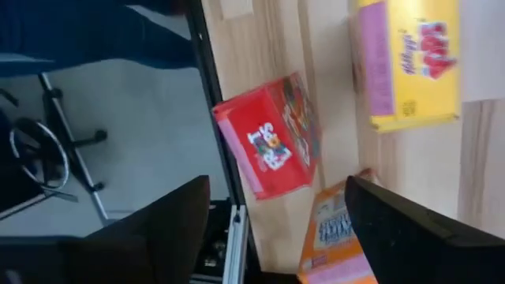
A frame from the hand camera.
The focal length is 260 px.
(1) gripper-frame offset to the red box @ (268, 138) (cm)? Number only. Count right and down and forward as positive.
Solution: -0.2, -0.5, 4.7
(2) What translation, sideways and vertical only, points the jaws at the yellow box @ (410, 64) (cm)? Number only. Positive means right and down.
Solution: 6.4, -4.8
(3) Suppose you drive the end effector forward by 10 cm. Would you still come up short of the orange box @ (335, 236)? Yes or no?
Solution: no
